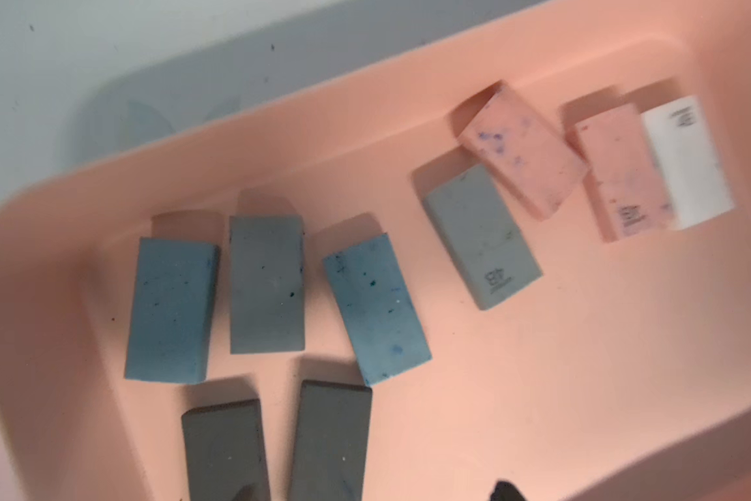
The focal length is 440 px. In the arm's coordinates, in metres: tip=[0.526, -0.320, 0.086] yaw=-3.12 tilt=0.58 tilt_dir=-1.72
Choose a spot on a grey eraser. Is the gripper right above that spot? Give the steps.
Grey eraser: pixel (465, 207)
Going straight down, the gripper lands at: (357, 415)
Error right in the picture ≈ 0.039 m
Error up in the picture ≈ 0.068 m
Picture right, in the arm's axes = (cos(yaw), sin(yaw)) = (cos(-3.12), sin(-3.12)) = (-1.000, -0.022)
Picture up, in the arm's axes = (-sin(yaw), cos(yaw)) = (0.022, -1.000)
Move = error right * picture right + error up * picture up = 0.039 * (-1.000, -0.022) + 0.068 * (0.022, -1.000) = (-0.038, -0.069) m
Target = tip + move = (0.526, -0.320) + (-0.038, -0.069) = (0.488, -0.389) m
Length of the move = sqrt((-0.038)^2 + (-0.069)^2) = 0.079 m
Lined up (within 0.02 m)? 0.079 >= 0.02, so no
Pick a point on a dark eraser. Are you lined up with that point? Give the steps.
Dark eraser: pixel (222, 430)
Going straight down, the gripper lands at: (357, 415)
Error right in the picture ≈ -0.046 m
Error up in the picture ≈ -0.003 m
Picture right, in the arm's axes = (cos(yaw), sin(yaw)) = (cos(-3.12), sin(-3.12)) = (-1.000, -0.022)
Picture up, in the arm's axes = (-sin(yaw), cos(yaw)) = (0.022, -1.000)
Move = error right * picture right + error up * picture up = -0.046 * (-1.000, -0.022) + (-0.003) * (0.022, -1.000) = (0.046, 0.004) m
Target = tip + move = (0.526, -0.320) + (0.046, 0.004) = (0.572, -0.316) m
Length of the move = sqrt(0.046^2 + 0.004^2) = 0.046 m
Lined up (within 0.02 m)? 0.046 >= 0.02, so no
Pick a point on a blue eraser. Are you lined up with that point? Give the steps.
Blue eraser: pixel (361, 269)
Going straight down, the gripper lands at: (357, 415)
Error right in the picture ≈ 0.001 m
Error up in the picture ≈ 0.047 m
Picture right, in the arm's axes = (cos(yaw), sin(yaw)) = (cos(-3.12), sin(-3.12)) = (-1.000, -0.022)
Picture up, in the arm's axes = (-sin(yaw), cos(yaw)) = (0.022, -1.000)
Move = error right * picture right + error up * picture up = 0.001 * (-1.000, -0.022) + 0.047 * (0.022, -1.000) = (0.000, -0.047) m
Target = tip + move = (0.526, -0.320) + (0.000, -0.047) = (0.526, -0.367) m
Length of the move = sqrt(0.000^2 + (-0.047)^2) = 0.047 m
Lined up (within 0.02 m)? 0.047 >= 0.02, so no
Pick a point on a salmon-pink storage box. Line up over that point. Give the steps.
Salmon-pink storage box: pixel (718, 394)
Going straight down, the gripper lands at: (357, 415)
Error right in the picture ≈ 0.143 m
Error up in the picture ≈ 0.002 m
Picture right, in the arm's axes = (cos(yaw), sin(yaw)) = (cos(-3.12), sin(-3.12)) = (-1.000, -0.022)
Picture up, in the arm's axes = (-sin(yaw), cos(yaw)) = (0.022, -1.000)
Move = error right * picture right + error up * picture up = 0.143 * (-1.000, -0.022) + 0.002 * (0.022, -1.000) = (-0.143, -0.005) m
Target = tip + move = (0.526, -0.320) + (-0.143, -0.005) = (0.383, -0.325) m
Length of the move = sqrt((-0.143)^2 + (-0.005)^2) = 0.143 m
Lined up before the move (within 0.02 m)? 0.143 >= 0.02, so no
